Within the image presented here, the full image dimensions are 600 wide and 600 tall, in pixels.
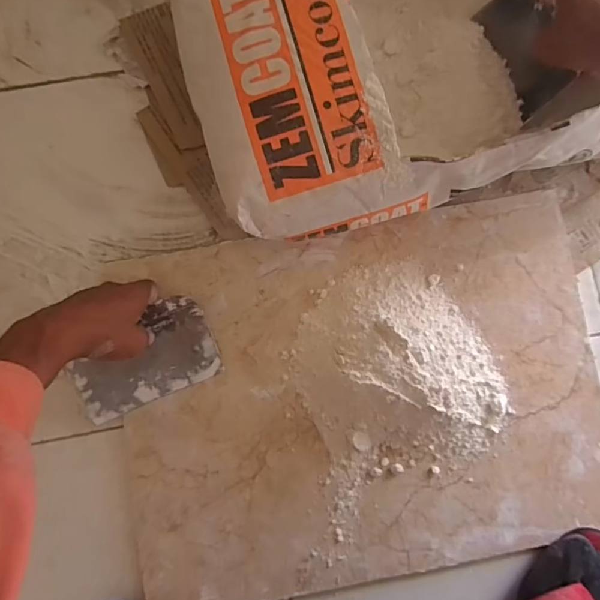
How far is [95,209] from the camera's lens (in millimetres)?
530

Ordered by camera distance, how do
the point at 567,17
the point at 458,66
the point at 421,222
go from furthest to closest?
the point at 421,222
the point at 458,66
the point at 567,17

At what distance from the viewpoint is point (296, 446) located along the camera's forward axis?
50.5cm

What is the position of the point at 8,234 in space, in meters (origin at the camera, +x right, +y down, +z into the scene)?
(-0.331, -0.078, 0.535)

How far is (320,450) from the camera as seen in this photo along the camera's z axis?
0.50m

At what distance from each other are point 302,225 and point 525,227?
0.879 feet

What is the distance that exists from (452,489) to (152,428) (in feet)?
1.06

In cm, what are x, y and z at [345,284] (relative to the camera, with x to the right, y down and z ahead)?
(5.1, -2.0, 49.7)

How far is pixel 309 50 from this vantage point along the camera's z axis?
374mm

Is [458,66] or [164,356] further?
[164,356]

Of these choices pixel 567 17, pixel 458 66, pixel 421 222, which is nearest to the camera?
pixel 567 17

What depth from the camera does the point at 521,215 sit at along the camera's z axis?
0.50 meters

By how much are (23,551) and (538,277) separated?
499mm

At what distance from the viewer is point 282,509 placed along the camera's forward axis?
0.51m

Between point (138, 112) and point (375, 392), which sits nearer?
point (375, 392)

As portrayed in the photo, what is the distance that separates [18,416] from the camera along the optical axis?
0.994 ft

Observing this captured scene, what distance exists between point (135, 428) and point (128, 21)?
46.2cm

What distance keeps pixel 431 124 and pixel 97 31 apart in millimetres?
417

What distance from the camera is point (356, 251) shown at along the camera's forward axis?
0.51m

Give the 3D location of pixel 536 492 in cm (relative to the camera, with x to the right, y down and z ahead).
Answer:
(25.5, 20.2, 50.0)

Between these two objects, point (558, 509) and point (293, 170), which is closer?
point (293, 170)

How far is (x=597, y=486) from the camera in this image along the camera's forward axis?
0.50 m

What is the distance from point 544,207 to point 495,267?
0.299ft
